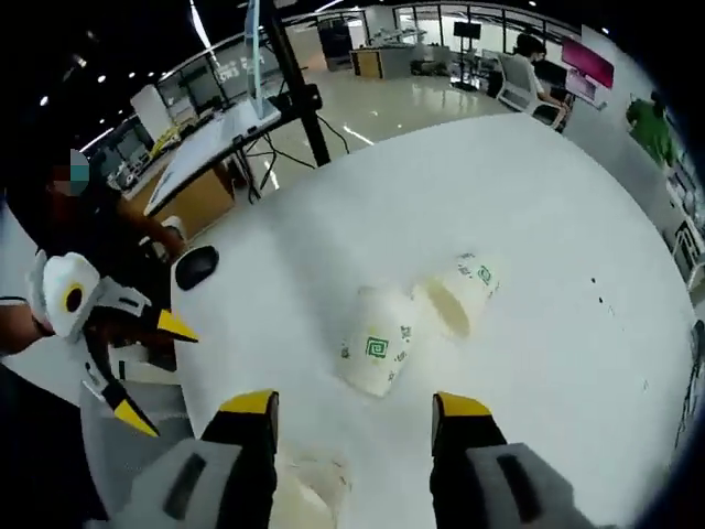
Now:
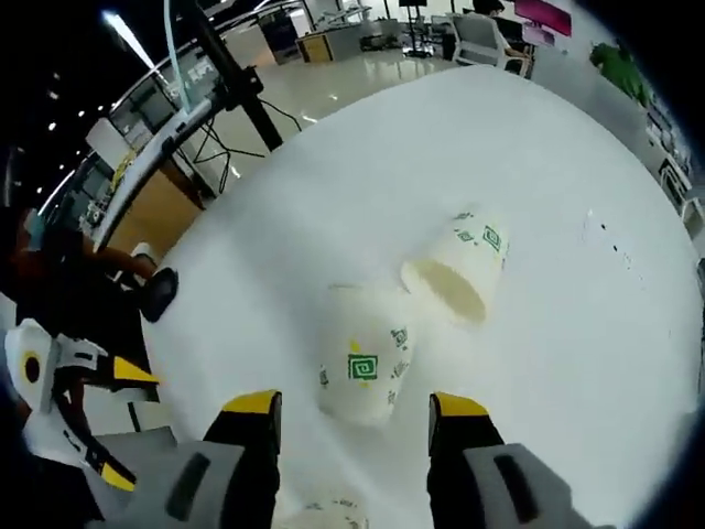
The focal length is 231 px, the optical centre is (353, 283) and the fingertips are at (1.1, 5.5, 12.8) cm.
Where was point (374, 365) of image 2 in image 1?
[384, 348]
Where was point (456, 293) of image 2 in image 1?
[450, 312]
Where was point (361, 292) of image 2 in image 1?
[382, 293]
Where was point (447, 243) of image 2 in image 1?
[450, 273]
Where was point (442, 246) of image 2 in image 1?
[446, 274]
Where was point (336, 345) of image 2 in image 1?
[357, 329]
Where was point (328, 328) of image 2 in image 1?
[351, 316]
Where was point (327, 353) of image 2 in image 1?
[351, 334]
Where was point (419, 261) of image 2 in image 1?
[428, 282]
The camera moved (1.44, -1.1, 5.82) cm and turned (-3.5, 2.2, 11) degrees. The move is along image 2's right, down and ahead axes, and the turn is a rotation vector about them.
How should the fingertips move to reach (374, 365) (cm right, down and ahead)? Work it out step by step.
Match in image 1: (384, 348)
Lens distortion: small
With the camera's turn undone = (384, 348) rotated by (3.5, -2.2, -11) degrees = (385, 327)
Disparity in y = 327 - 365 = -38 px
Pixels from centre = 327 - 283 = 44 px
Depth = (focal length · move down - pixels from centre · move ahead) / disparity = (231 · (-1.1) - 44 · 5.82) / (-38) = (-254.1 - 256.08) / (-38) = -510.18 / (-38) = 13.4 cm
Right of the camera ≈ 1.3 cm
Down from the camera ≈ 5.0 cm
Offset = (right, down, depth) - fingertips = (1.3, 5.0, 13.4) - (1.1, 5.5, 12.8) = (0.2, -0.5, 0.6) cm
Between the fingers? maybe
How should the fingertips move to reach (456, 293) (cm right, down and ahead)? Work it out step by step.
Match in image 1: (450, 312)
Lens distortion: small
With the camera's turn undone = (450, 312) rotated by (3.5, -2.2, -11) degrees = (442, 280)
Disparity in x = 442 - 456 = -14 px
Pixels from centre = 442 - 353 = 89 px
Depth = (focal length · move right - pixels from centre · move ahead) / disparity = (231 · 1.44 - 89 · 5.82) / (-14) = (332.64 - 517.98) / (-14) = -185.34 / (-14) = 13.2 cm
Right of the camera ≈ 6.3 cm
Down from the camera ≈ 0.6 cm
Offset = (right, down, depth) - fingertips = (6.3, 0.6, 13.2) - (1.1, 5.5, 12.8) = (5.2, -4.9, 0.4) cm
Between the fingers? no
